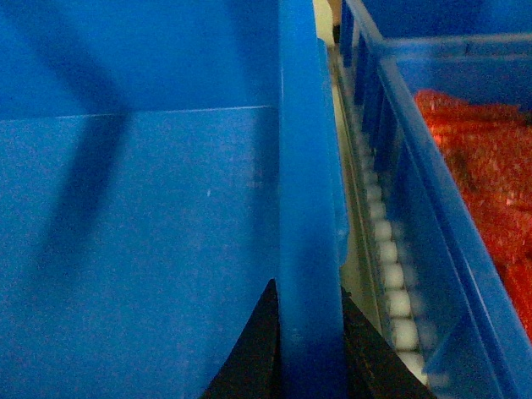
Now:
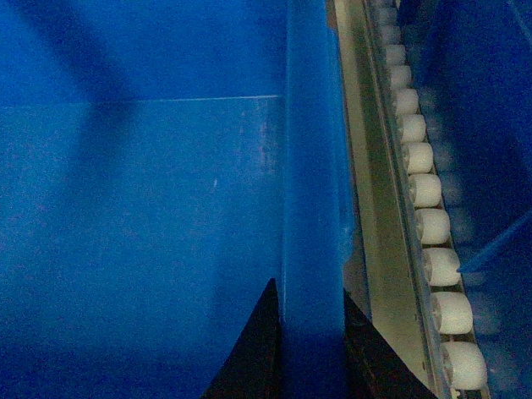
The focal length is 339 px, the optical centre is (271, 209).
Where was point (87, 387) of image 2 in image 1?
out of view
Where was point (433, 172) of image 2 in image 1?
[401, 290]
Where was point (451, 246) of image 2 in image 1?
[417, 354]
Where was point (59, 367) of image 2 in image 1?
out of view
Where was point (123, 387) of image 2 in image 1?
out of view
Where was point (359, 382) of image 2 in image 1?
on the gripper
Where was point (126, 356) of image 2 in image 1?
out of view
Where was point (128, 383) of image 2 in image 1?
out of view
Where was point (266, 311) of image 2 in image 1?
on the gripper
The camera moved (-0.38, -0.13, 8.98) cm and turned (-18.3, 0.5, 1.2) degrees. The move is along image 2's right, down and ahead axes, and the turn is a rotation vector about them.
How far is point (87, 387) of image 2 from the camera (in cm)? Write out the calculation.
Match in image 1: out of view, so can't triangulate
Depth ≈ 22.5 cm
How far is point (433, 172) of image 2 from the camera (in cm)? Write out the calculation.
Match in image 1: (401, 290)
Lens distortion: small
Corrected for the turn = (401, 290) rotated by (18.3, -0.5, -1.2) degrees = (395, 177)
Parallax in x = 395 - 433 = -38 px
Pixels from centre = 395 - 271 = 124 px
Depth = (focal length · move right - pixels from centre · move ahead) / parallax = (339 · (-0.38) - 124 · 8.98) / (-38) = (-128.82 - 1113.52) / (-38) = -1242.34 / (-38) = 32.7 cm
